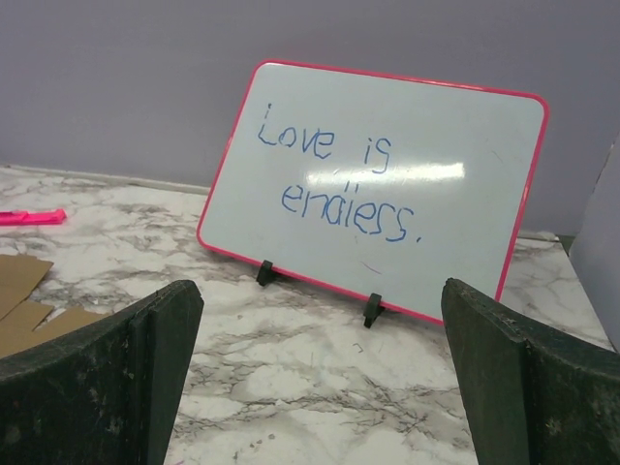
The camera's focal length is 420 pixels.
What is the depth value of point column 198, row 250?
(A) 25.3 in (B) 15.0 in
(A) 25.3 in
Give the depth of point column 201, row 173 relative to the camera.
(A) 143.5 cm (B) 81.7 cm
(B) 81.7 cm
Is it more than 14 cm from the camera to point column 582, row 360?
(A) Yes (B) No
(B) No
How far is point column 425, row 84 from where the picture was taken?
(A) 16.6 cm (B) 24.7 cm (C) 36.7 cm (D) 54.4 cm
(D) 54.4 cm
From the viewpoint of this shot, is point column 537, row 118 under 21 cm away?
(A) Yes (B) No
(B) No
